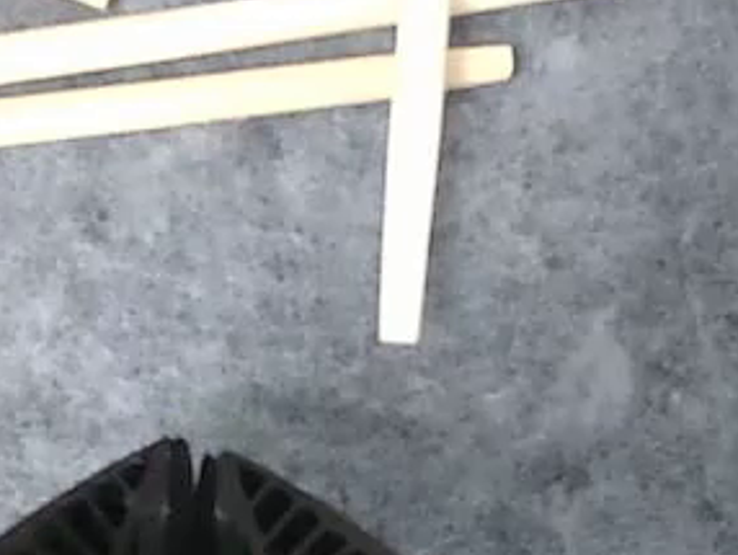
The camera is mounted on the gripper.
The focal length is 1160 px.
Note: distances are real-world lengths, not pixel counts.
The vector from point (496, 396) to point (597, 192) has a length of 2.8 cm.
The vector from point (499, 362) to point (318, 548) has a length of 4.0 cm.
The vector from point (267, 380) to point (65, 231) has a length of 3.0 cm.
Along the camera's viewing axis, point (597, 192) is 14.5 cm out.
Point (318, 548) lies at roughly 11.1 cm from the camera.
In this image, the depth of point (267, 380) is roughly 13.8 cm.
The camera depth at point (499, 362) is 14.2 cm.
